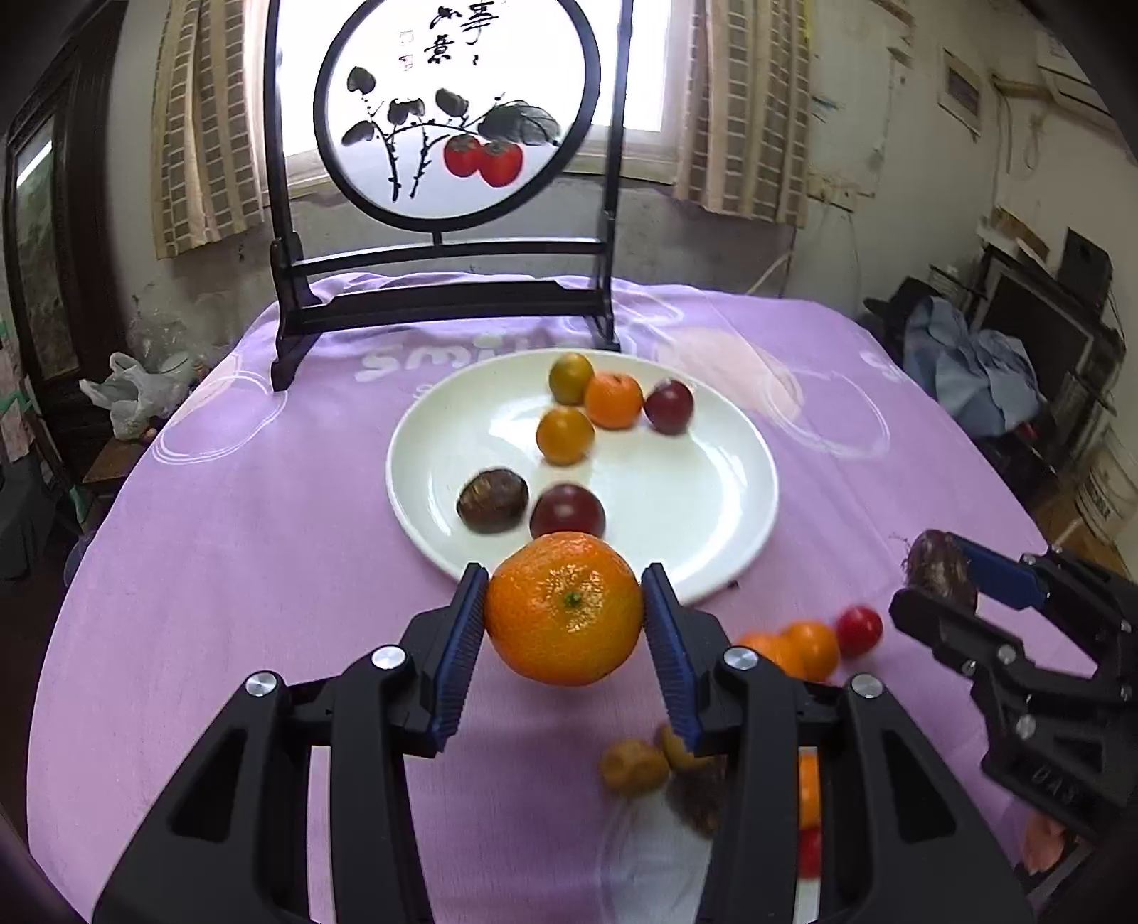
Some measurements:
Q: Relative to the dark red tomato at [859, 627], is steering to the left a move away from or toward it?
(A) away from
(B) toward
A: A
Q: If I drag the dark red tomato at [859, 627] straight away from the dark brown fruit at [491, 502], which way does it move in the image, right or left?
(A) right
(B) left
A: A
